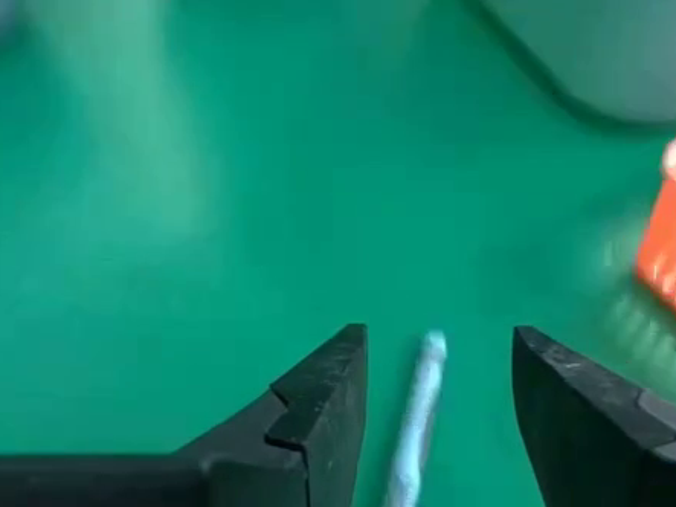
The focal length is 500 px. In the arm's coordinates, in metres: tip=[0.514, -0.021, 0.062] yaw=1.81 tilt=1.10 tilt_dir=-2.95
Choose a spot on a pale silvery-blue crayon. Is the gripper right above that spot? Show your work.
Pale silvery-blue crayon: at (414, 440)
Going straight down, the gripper lands at: (425, 447)
Offset right in the picture ~ -0.003 m
Offset up in the picture ~ 0.002 m
Picture right, in the arm's axes = (cos(yaw), sin(yaw)) = (cos(1.81), sin(1.81)) = (-0.237, 0.972)
Picture up, in the arm's axes = (-sin(yaw), cos(yaw)) = (-0.972, -0.237)
Move = offset right * picture right + offset up * picture up = -0.003 * (-0.237, 0.972) + 0.002 * (-0.972, -0.237) = (-0.001, -0.003) m
Goal = tip + move = (0.514, -0.021) + (-0.001, -0.003) = (0.513, -0.024) m
Distance to move = sqrt((-0.001)**2 + (-0.003)**2) = 0.003 m
Lined up (within 0.02 m)? 0.003 < 0.02, so yes
